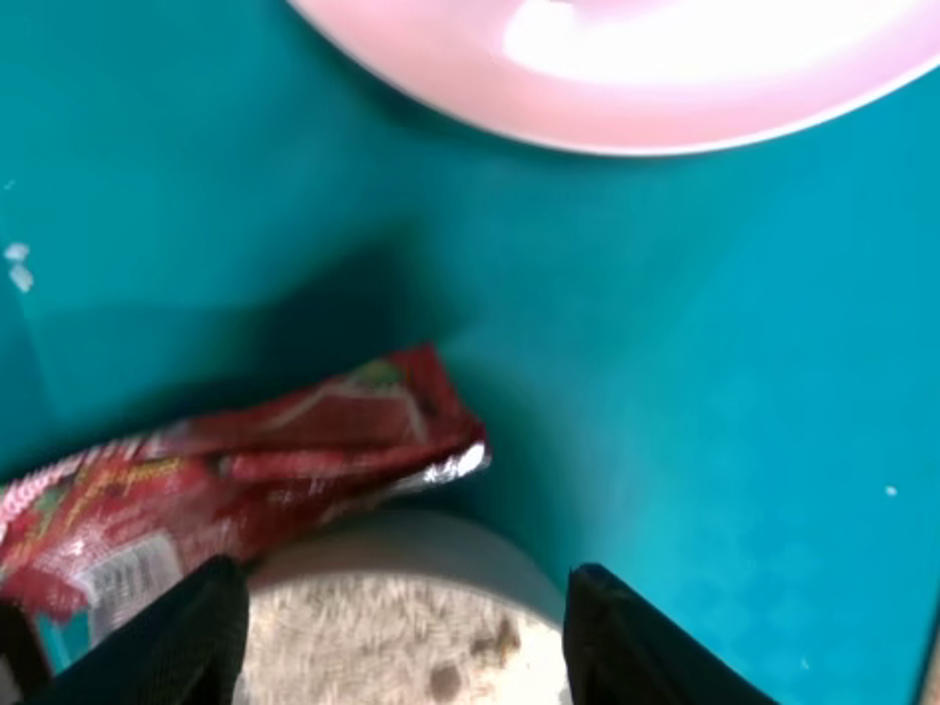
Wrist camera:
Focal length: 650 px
In the pointing direction, the distance still to close between the jaws and the red wrapper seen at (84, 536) is 4.3 centimeters.
For the fingers to line up with the red wrapper, the hand should shift 7.3 centimeters left.
